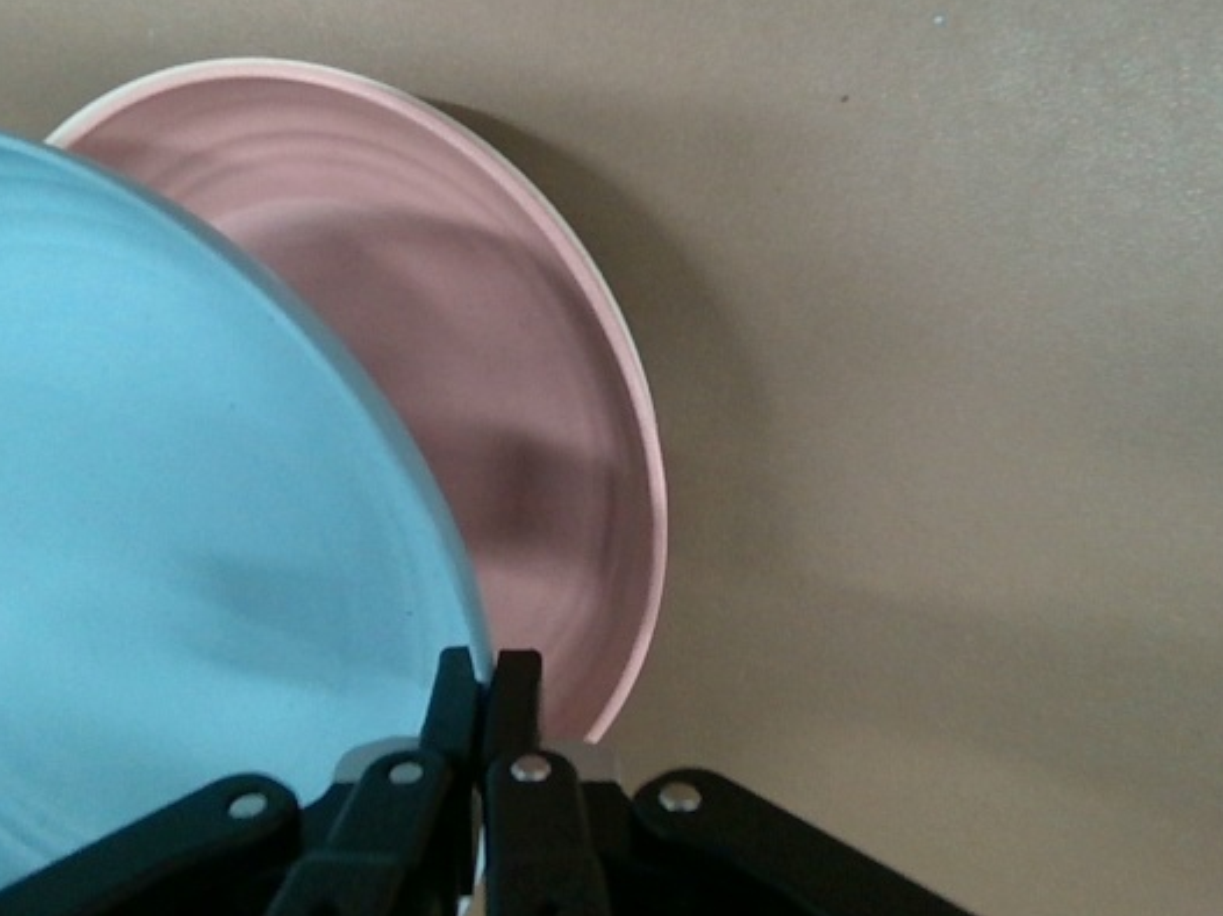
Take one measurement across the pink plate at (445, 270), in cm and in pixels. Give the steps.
Actual size ≈ 14.8 cm
Edges: (208, 63), (657, 600)
Size in pixels = sqrt((657 - 208)^2 + (600 - 63)^2) = 700 px
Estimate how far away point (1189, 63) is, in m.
0.175
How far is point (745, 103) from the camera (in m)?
0.196
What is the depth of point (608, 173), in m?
0.206
